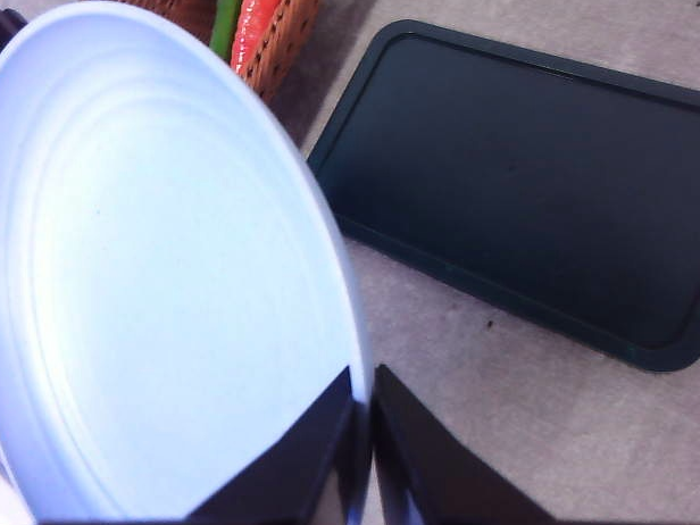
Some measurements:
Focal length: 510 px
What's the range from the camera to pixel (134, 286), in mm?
176 millimeters
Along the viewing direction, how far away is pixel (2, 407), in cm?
20.0 centimeters
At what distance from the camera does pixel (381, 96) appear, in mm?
371 millimeters
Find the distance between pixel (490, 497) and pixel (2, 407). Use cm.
20.2 centimeters
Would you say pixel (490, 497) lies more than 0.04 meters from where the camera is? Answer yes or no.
yes
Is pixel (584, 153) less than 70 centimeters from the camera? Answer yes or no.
yes
